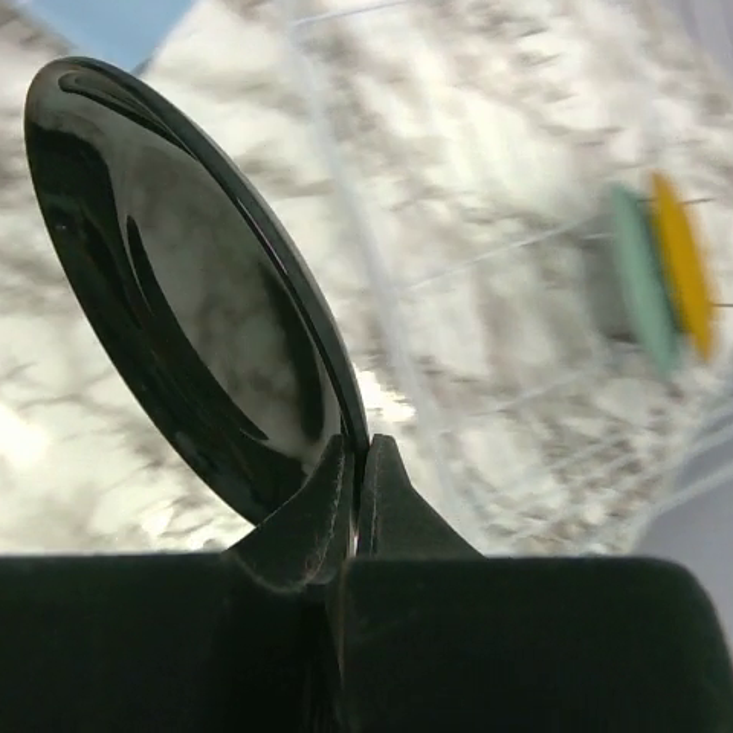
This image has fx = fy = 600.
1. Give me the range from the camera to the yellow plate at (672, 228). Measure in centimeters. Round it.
38 centimeters
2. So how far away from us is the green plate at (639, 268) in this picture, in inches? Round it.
15 inches
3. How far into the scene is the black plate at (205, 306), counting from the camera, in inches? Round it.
7 inches
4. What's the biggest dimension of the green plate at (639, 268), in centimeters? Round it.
13 centimeters
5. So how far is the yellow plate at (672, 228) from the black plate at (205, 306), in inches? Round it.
13 inches
